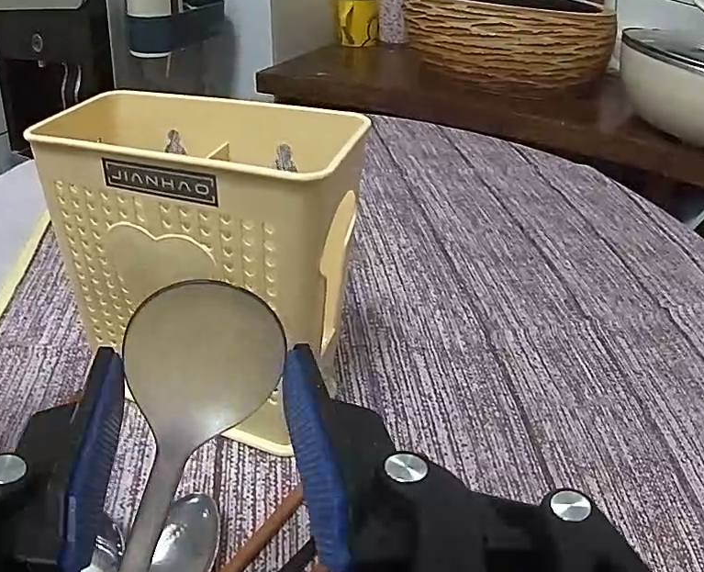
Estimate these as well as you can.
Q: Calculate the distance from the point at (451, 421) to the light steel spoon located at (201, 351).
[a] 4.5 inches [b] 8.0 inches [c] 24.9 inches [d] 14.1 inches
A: b
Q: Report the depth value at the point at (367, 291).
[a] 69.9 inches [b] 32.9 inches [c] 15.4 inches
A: c
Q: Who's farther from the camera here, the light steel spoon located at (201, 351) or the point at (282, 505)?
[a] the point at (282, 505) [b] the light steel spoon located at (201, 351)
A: a
